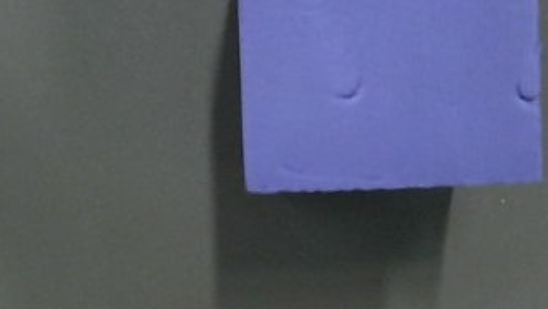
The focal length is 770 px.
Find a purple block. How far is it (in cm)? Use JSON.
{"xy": [389, 5], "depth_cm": 15.5}
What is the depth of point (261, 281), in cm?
21.9
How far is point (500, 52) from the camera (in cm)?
15.6
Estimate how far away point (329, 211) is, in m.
0.218
